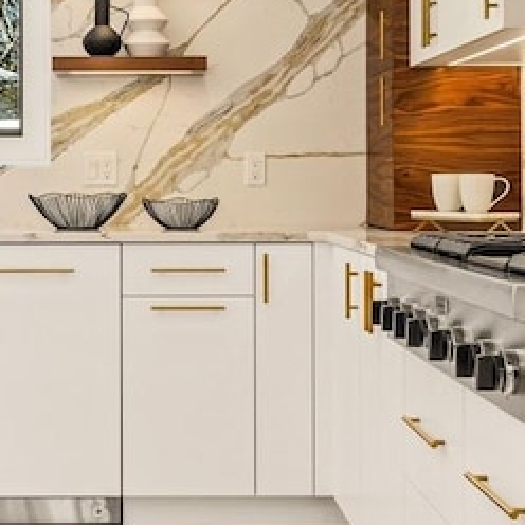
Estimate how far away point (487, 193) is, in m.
3.69
